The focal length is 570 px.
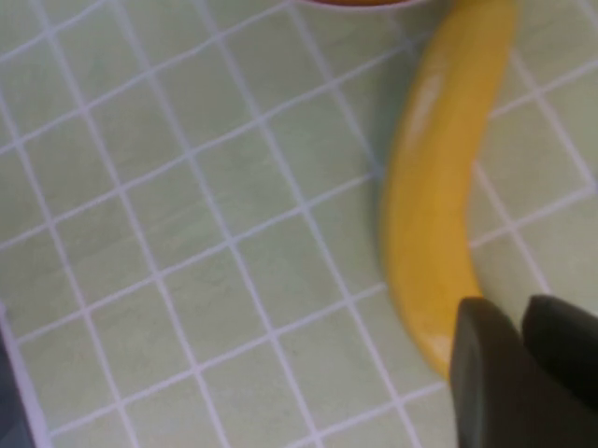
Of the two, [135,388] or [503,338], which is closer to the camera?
[503,338]

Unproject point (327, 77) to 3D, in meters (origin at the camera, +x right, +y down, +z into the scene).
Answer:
(0.015, -0.080, 0.284)

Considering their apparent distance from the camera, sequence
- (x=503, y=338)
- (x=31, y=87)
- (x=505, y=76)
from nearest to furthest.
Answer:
(x=503, y=338) → (x=505, y=76) → (x=31, y=87)

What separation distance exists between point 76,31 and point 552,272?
272 millimetres

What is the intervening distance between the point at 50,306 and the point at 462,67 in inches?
9.15

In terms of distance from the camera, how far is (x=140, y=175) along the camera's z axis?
0.968 ft

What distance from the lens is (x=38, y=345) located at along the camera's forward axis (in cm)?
29.6

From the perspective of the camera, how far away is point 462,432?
11.2cm

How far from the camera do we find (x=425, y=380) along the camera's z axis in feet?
0.865

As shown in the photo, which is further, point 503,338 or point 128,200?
point 128,200

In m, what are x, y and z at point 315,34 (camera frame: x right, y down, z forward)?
(0.009, -0.102, 0.286)

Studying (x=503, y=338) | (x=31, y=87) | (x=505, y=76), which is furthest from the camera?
(x=31, y=87)

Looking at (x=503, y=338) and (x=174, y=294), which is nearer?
(x=503, y=338)

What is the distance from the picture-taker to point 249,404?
0.276m

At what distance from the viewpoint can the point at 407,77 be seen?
277 mm

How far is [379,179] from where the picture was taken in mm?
276

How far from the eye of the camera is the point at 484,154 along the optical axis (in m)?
0.267

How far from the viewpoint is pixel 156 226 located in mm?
291

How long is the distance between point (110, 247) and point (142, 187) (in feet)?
0.116

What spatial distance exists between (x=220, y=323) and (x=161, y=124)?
108 millimetres

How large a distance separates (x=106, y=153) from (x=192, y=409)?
139 millimetres

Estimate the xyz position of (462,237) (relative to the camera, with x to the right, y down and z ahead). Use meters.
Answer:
(0.073, 0.001, 0.251)

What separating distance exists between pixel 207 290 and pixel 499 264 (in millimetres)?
140
